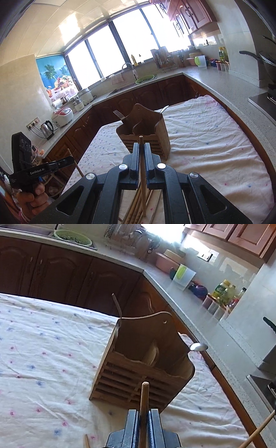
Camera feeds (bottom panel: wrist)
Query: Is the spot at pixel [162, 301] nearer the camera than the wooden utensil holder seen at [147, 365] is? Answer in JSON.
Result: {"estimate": false}
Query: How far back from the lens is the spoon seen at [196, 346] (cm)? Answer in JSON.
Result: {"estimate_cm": 35.8}
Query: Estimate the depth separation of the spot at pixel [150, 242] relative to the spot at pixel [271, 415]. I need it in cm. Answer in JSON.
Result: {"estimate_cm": 144.6}
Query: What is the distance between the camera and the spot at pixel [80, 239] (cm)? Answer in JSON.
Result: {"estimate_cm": 133.1}
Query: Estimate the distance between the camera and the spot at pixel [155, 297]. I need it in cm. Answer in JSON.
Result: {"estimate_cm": 115.7}
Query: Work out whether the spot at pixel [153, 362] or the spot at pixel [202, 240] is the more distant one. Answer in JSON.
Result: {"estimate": "spot at pixel [202, 240]"}
